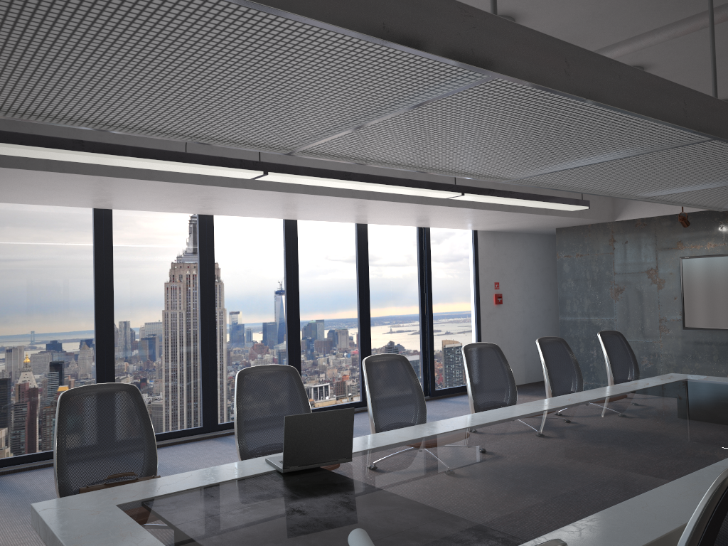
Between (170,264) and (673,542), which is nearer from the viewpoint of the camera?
(673,542)

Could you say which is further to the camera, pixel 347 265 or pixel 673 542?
pixel 347 265

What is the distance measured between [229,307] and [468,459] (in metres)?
4.85

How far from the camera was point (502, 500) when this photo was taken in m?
2.52

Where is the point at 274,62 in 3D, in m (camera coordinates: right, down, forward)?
(-0.28, -0.65, 1.95)

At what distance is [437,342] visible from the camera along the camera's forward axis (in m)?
9.48

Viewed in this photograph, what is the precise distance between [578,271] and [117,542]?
8.54 metres

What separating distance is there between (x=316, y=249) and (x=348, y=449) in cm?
532

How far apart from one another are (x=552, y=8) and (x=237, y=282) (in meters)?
4.84

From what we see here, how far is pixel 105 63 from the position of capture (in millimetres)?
1921

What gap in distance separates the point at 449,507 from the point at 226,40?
1860 mm

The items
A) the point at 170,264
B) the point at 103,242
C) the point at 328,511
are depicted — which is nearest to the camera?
the point at 328,511

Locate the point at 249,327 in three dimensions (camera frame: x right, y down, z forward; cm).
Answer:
(-138, 66, 764)

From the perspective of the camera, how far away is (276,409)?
379cm

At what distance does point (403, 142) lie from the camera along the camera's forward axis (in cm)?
304

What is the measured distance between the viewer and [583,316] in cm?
955

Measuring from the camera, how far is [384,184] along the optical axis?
510cm

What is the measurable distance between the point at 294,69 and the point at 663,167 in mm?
2778

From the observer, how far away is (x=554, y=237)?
11.3m

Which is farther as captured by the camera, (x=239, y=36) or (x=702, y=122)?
(x=702, y=122)

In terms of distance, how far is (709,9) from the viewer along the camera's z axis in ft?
10.1

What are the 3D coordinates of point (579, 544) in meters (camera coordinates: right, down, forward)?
(0.70, 0.89, 2.06)

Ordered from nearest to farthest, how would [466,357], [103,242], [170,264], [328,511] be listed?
[328,511], [466,357], [103,242], [170,264]
